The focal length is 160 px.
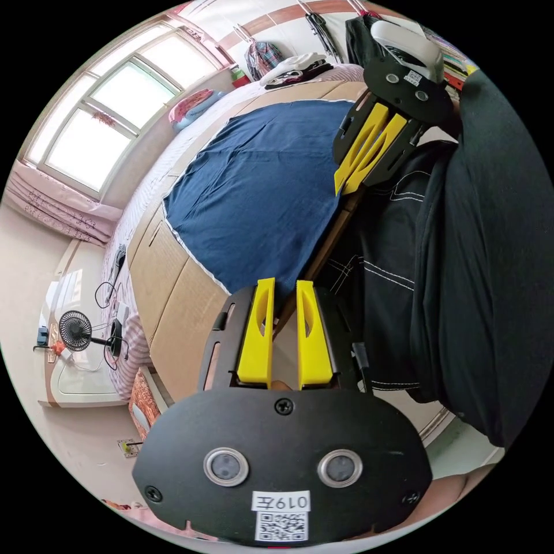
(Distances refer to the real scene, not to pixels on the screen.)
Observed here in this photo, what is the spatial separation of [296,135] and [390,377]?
1.970 ft

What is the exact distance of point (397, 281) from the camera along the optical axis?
0.176 m

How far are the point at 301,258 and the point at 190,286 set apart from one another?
0.302m

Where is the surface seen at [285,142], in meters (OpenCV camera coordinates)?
(0.019, -0.399, 0.370)

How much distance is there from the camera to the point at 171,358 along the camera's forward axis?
376 millimetres

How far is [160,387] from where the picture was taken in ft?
2.005

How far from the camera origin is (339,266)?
27.1 cm

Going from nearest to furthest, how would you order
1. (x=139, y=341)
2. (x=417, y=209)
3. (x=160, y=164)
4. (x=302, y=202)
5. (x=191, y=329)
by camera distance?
(x=417, y=209) < (x=302, y=202) < (x=191, y=329) < (x=139, y=341) < (x=160, y=164)

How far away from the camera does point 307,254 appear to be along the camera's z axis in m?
0.274

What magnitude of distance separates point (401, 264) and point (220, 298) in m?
0.336

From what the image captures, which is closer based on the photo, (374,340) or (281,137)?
(374,340)

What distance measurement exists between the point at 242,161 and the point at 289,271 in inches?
16.08

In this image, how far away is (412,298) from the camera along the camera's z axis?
15.6 cm

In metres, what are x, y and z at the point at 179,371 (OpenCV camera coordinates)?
(-0.274, 0.246, 0.353)

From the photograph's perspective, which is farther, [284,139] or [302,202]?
[284,139]

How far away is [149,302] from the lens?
50.0 cm

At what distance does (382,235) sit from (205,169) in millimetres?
683

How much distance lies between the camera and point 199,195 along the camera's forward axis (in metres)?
0.491

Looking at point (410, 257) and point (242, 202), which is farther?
point (242, 202)

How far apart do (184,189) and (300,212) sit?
601mm

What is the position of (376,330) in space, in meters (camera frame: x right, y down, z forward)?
(0.136, 0.070, 0.197)

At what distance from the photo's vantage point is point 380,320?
0.193 m

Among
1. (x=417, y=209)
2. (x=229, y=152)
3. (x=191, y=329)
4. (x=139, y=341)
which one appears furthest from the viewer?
(x=139, y=341)
